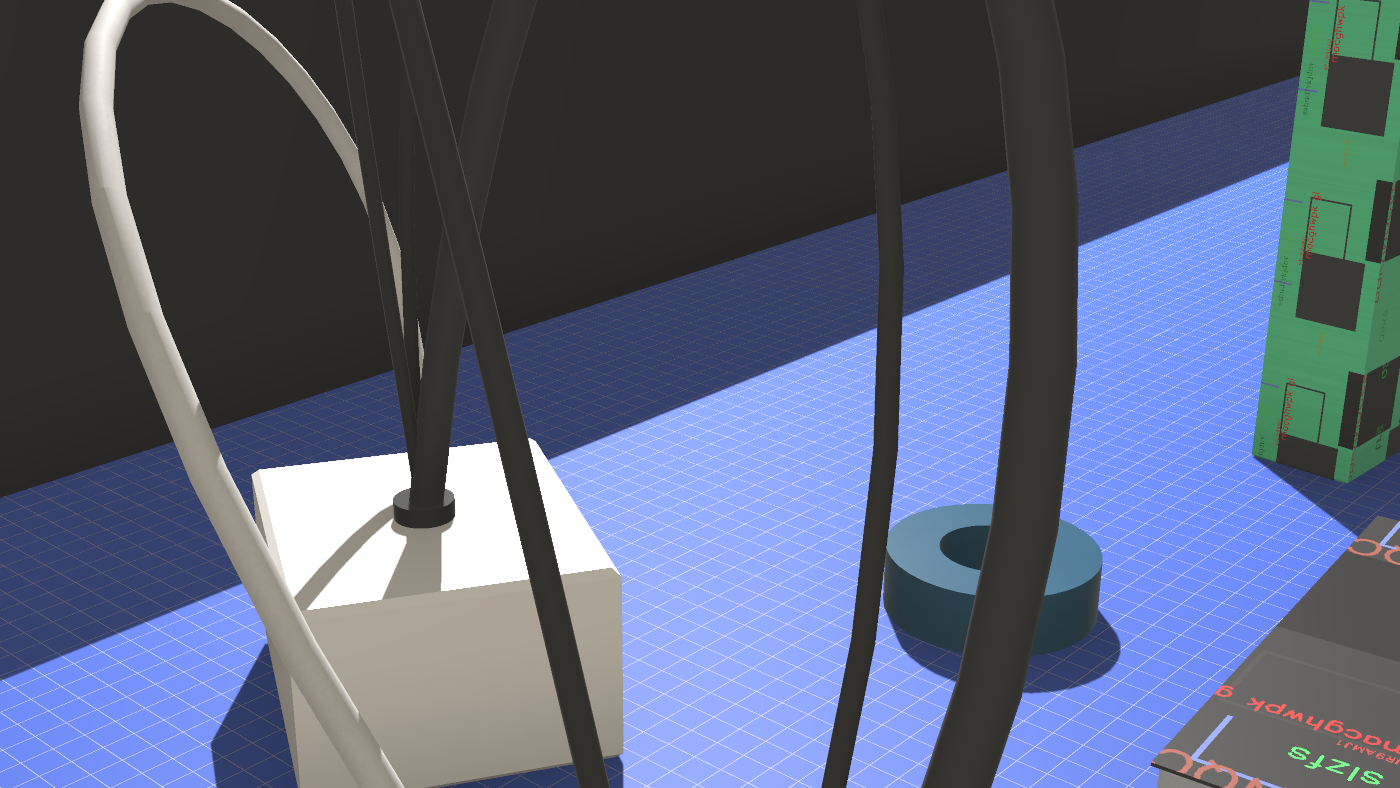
Please determine how far apart pixel (614,551) and pixel (1390,287) are.
Options: 0.278 metres | 0.536 metres
0.278 metres
Could you estimate how far pixel (614,551) is from the camera?
Options: 0.872 metres | 0.367 metres | 0.238 metres | 0.565 metres
0.565 metres
Determine whether pixel (697,10) is positioned farther from the camera than pixel (1390,287).
Options: Yes | No
Yes
What's the depth of pixel (456,439) in this frame?
Options: 0.652 metres | 0.318 metres
0.652 metres
How far is pixel (107,326) from me, looking through this camera?
Options: 0.365 metres | 0.644 metres | 1.138 metres
0.644 metres
the camera and pixel (1085,436) more than 1 metre apart?
Options: No | Yes
No
